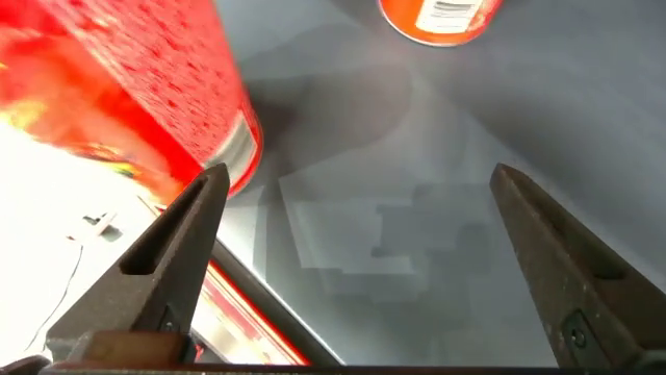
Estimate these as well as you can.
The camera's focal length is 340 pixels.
Camera distance of the red can @ [156, 94]?
9.0cm.

Which one is closer to the lens, point [97, 257] or point [261, 268], in this image?
Point [261, 268].

Please report the distance between the lens and point [145, 103].
9.0cm.

Find the difference in distance from the camera, point [188, 103] versus point [579, 354].
2.3cm.

If I'm looking through this camera, how far away is point [493, 336]?
15.5cm.

What depth does the camera see point [290, 172] at?
17.1cm.

